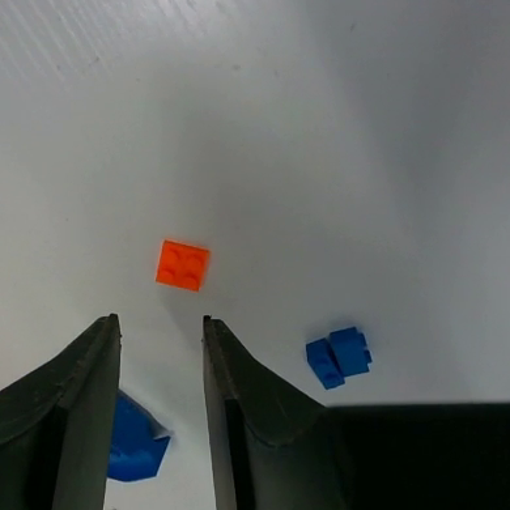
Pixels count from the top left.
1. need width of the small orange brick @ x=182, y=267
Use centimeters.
I'd put it at 1.5 cm.
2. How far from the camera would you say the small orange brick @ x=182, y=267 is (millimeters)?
It's 178 mm away.
